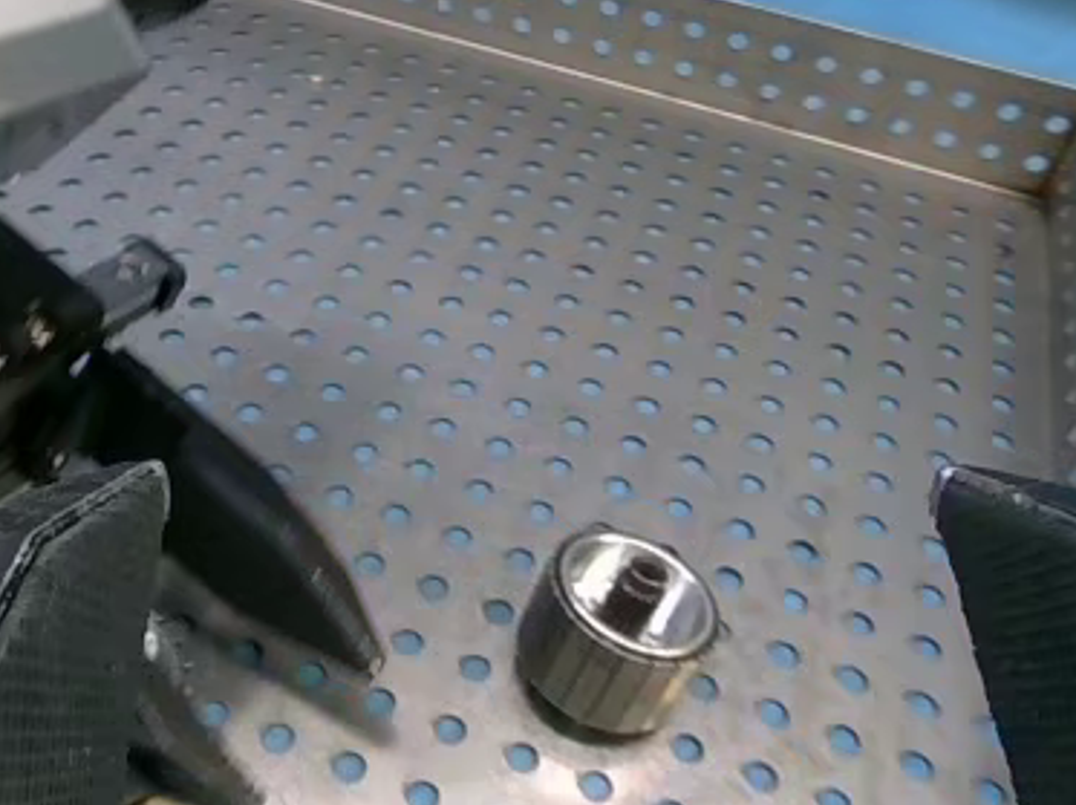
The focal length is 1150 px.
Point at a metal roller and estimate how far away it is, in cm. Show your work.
Location: (621, 618)
Endpoints: (561, 715), (665, 549)
Size in the image = sqrt((665 - 561)^2 + (715 - 549)^2) = 196 px
True size ≈ 3.7 cm
Depth = focal length * true size / size in the image = 1150 * 3.7 / 196 = 21.7 cm
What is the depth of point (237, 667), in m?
0.223
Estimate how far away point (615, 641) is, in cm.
20.4
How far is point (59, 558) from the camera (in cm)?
7.9
